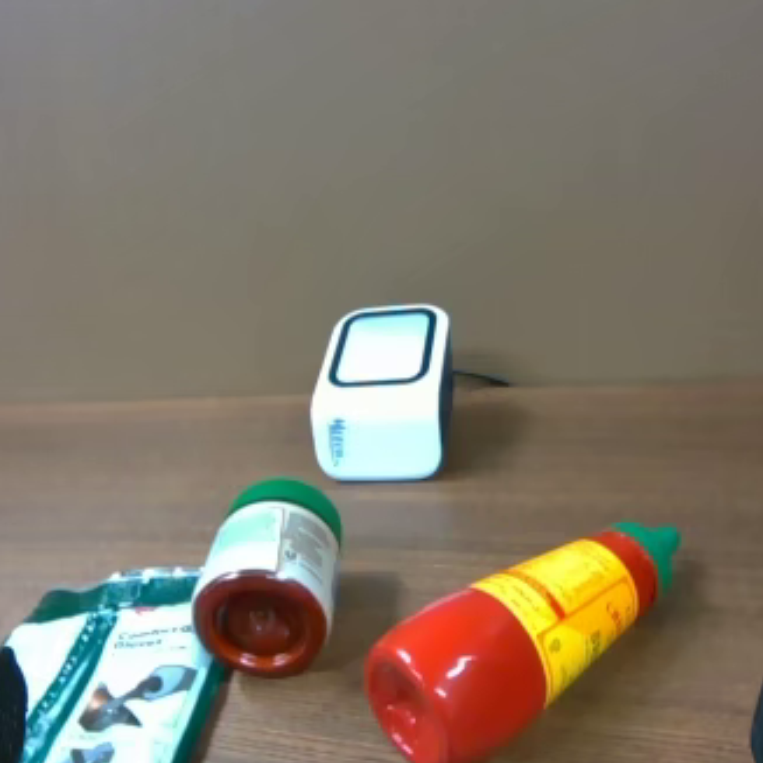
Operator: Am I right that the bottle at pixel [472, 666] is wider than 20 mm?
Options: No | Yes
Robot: Yes
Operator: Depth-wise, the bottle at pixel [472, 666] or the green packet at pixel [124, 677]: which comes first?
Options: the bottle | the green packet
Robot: the bottle
